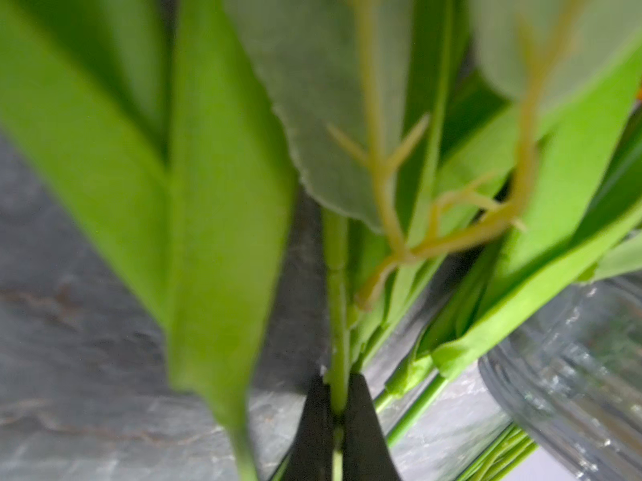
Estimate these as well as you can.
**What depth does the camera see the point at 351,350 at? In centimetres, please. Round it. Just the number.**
8

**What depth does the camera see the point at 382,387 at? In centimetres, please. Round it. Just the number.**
12

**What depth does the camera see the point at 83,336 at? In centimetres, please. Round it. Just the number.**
5

